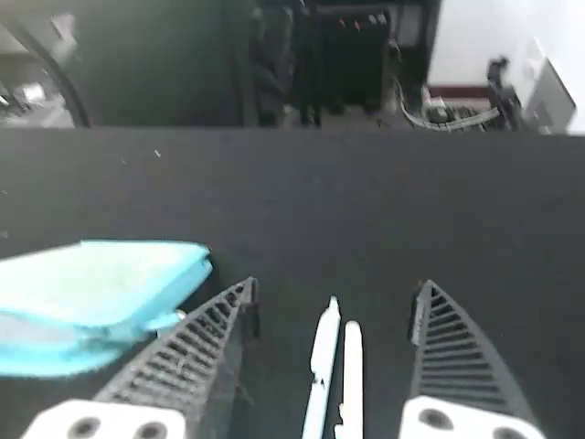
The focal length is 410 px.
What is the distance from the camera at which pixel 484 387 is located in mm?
83

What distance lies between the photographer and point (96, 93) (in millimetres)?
746

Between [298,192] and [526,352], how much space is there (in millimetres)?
221

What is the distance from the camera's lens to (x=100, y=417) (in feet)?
0.240

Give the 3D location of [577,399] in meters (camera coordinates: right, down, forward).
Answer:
(0.180, 0.114, 0.256)

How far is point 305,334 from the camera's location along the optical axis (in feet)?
1.011

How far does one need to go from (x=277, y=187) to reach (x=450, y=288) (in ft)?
0.588

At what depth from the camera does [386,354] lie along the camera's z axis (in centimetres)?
29.2

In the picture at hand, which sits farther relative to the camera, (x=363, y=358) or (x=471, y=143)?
(x=471, y=143)

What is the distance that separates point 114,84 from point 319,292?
597mm

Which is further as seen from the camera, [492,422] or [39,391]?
[39,391]

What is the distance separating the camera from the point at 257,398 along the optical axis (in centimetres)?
28.5

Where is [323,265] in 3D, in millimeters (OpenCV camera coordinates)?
(30, 42, 343)

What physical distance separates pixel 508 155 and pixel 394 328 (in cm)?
20.5

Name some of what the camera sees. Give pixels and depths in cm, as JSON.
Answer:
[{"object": "cream pen", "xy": [349, 375], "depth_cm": 28.3}]

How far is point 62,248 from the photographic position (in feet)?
1.291

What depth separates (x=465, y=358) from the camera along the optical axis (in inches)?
3.56

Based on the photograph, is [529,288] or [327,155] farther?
[327,155]
